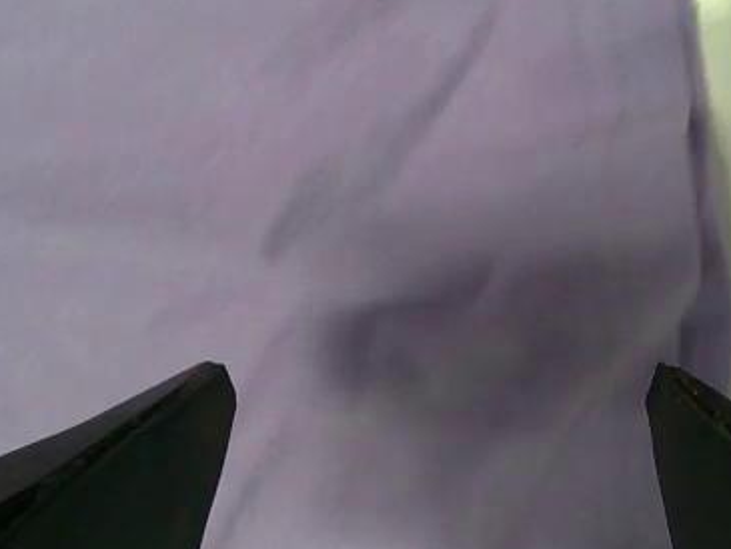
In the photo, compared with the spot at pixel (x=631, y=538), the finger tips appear higher.
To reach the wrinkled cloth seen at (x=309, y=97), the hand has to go left.
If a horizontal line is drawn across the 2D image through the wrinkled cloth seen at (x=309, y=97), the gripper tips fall below it.
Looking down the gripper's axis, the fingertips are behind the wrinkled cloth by 2.3 inches.
